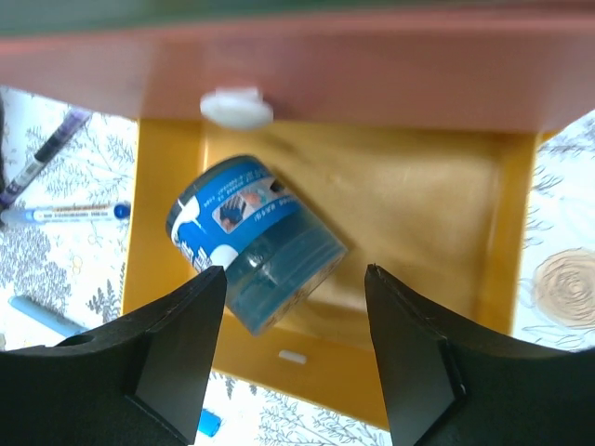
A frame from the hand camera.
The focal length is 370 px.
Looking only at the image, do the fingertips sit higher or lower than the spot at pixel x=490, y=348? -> Higher
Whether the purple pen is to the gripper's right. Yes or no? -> No
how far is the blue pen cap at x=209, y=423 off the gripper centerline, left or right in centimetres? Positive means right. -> -5.8
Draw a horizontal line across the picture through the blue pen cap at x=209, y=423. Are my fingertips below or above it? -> Above
